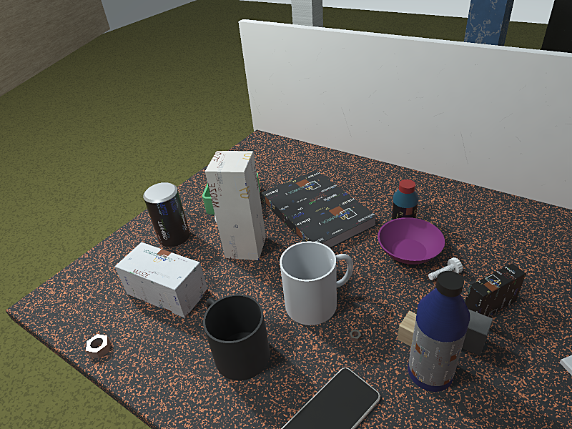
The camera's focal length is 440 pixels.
> Estimate the real-world distance between the box located at (237, 204) and the nut located at (96, 342).
1: 32.4 cm
2: 15.7 cm
1: 32.4 cm
> From the camera, how far is the surface at (259, 214)?
1: 83.4 cm
2: 253.6 cm
3: 145.4 cm
1: 83.4 cm
> Between the book located at (318, 209) and the nut located at (96, 342), which is at greater depth?
1: the book
2: the nut
1: the book
> Find the depth of the box located at (237, 204).
1: 76.7 cm
2: 109.8 cm
1: 76.7 cm
> Not the pixel distance, the real one: how far is the surface at (349, 229) from the book located at (318, 209)?
1: 8.9 cm
2: 13.1 cm
3: 19.4 cm
1: 8.9 cm
